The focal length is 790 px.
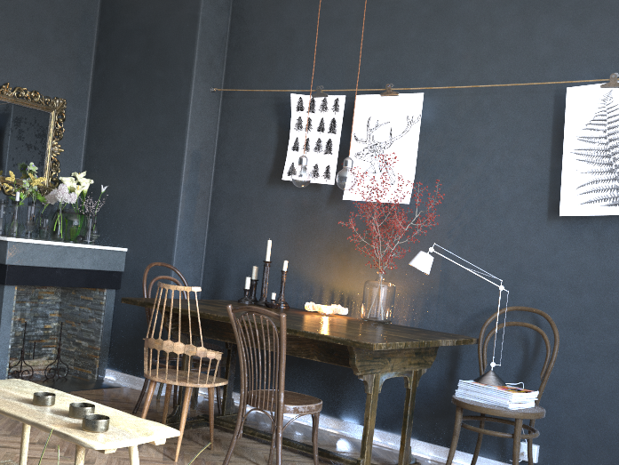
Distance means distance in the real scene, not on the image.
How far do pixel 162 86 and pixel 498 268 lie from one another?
8.84 feet

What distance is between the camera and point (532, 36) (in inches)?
172

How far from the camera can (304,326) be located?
3735 mm

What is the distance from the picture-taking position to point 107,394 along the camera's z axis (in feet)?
16.8

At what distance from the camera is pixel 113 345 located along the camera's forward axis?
5650 mm

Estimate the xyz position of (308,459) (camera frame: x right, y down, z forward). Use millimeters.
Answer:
(-5, 1189, 4108)

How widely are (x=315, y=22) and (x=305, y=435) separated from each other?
264 centimetres

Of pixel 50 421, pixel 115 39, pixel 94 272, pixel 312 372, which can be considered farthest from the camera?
pixel 115 39

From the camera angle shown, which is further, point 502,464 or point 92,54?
point 92,54

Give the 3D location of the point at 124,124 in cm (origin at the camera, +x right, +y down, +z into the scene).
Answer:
(-137, -80, 577)

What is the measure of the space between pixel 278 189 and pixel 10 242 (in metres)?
1.76

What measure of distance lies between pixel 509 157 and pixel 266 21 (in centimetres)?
204

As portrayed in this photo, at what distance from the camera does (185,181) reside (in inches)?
213

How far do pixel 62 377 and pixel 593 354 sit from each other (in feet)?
11.6

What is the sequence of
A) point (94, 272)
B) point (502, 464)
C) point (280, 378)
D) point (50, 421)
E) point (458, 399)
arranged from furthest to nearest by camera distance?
point (94, 272) → point (502, 464) → point (458, 399) → point (280, 378) → point (50, 421)

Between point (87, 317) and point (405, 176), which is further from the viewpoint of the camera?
point (87, 317)

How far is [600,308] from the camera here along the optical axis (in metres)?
4.04

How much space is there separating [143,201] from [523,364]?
284 cm

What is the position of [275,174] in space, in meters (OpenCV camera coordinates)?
(-0.23, -0.39, 5.30)

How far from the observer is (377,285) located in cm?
441

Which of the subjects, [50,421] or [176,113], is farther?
[176,113]

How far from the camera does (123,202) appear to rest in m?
5.71

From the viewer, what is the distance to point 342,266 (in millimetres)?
4932
